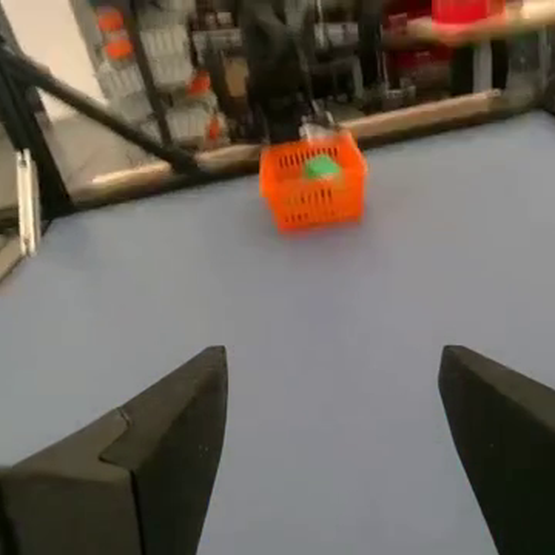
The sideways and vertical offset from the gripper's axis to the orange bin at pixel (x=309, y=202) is 0.013 metres to the right and 0.053 metres down.
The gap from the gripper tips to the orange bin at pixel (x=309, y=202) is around 0.418 metres.
